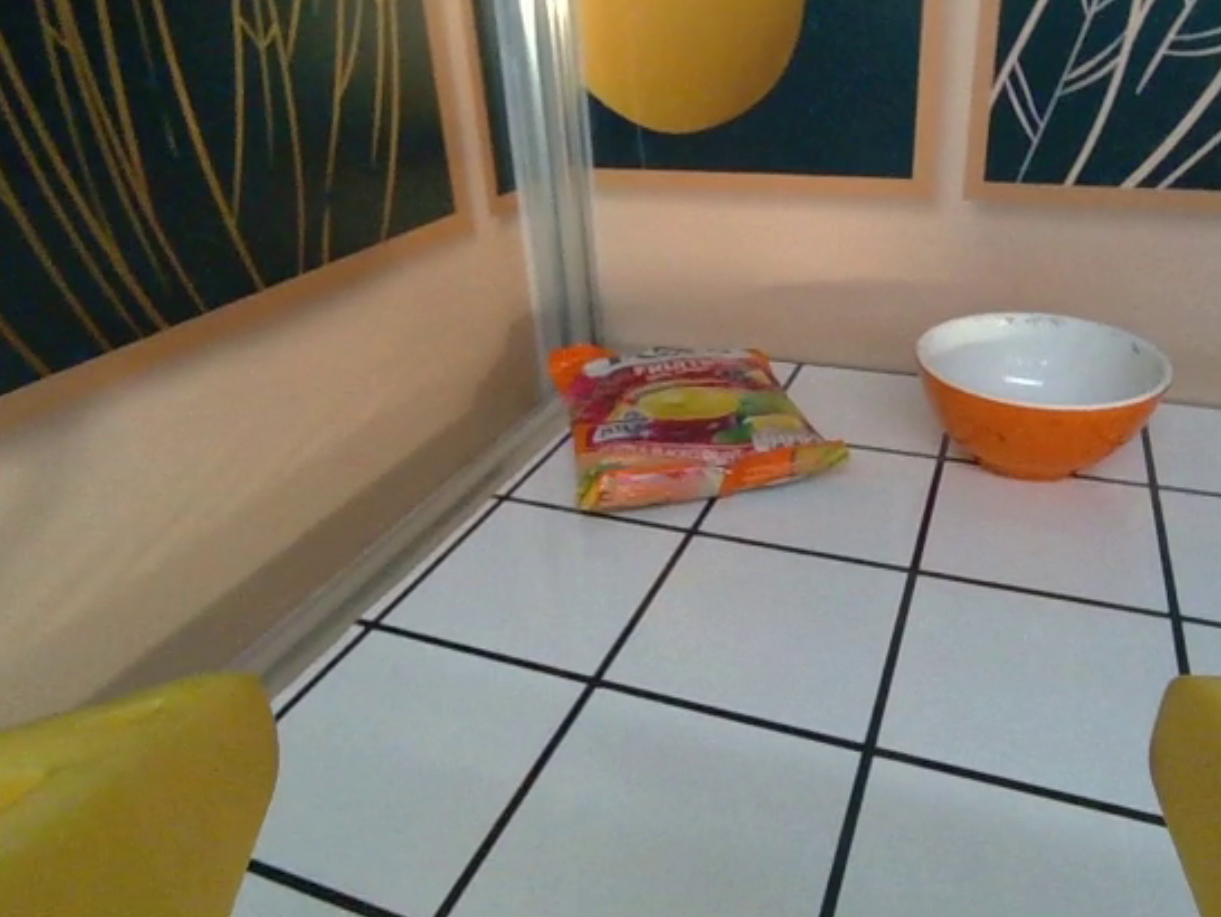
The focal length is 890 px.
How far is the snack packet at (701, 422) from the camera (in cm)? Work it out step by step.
Real size ≈ 11.6 cm
Opposite edges: (572, 439), (798, 410)
Apparent size = √((798 - 572)² + (439 - 410)²) = 228 px
Depth = focal length × real size / apparent size = 890 × 11.6 / 228 = 45.3 cm
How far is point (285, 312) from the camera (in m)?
0.415
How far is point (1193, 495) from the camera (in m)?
0.413
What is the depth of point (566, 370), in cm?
51.4
